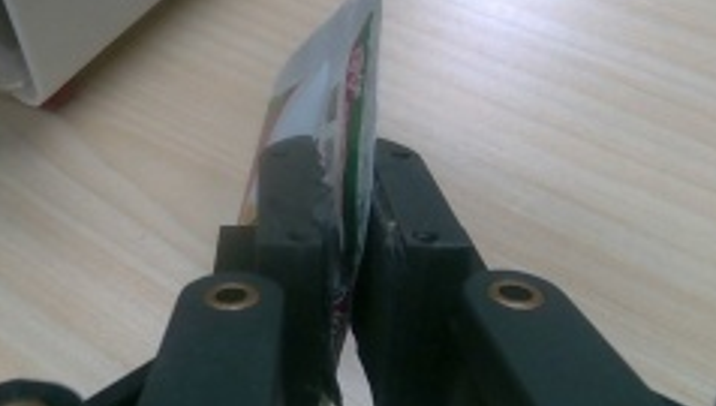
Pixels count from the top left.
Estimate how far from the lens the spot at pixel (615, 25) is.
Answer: 24.1 centimetres
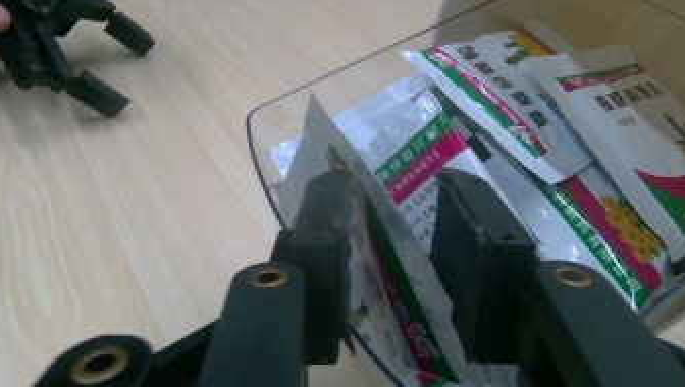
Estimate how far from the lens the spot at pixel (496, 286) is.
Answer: 7.6 centimetres
